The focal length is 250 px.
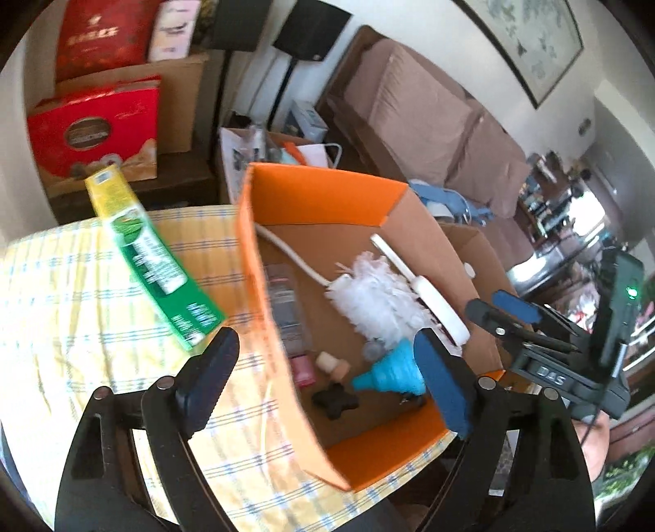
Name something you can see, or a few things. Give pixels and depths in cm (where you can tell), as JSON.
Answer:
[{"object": "checked tablecloth", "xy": [82, 311]}, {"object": "orange cardboard box", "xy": [266, 258]}, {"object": "cork", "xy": [334, 363], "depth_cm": 24.4}, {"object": "grey tube", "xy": [287, 303], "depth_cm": 23.6}, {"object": "white duster", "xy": [377, 299], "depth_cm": 26.1}]

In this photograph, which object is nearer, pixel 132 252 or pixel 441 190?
pixel 132 252

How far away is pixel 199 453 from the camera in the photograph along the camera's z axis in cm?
15.6

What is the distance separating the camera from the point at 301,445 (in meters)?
0.165

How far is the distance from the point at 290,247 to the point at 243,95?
816 millimetres

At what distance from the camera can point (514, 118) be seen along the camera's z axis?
1292 millimetres

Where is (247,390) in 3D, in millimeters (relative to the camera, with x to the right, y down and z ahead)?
(-73, 120, 211)

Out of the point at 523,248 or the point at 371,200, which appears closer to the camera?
the point at 371,200

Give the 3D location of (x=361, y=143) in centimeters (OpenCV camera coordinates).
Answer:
(10.3, -34.3, 65.9)

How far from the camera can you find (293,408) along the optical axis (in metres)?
0.152

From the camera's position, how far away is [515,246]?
1.374 meters

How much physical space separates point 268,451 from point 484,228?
1410 millimetres

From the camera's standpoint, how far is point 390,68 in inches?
26.80

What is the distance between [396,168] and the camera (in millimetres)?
648

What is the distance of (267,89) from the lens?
786 mm

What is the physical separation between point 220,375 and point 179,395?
0.025m

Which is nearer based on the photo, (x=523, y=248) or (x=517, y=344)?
(x=517, y=344)

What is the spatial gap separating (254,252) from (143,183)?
19.85 inches
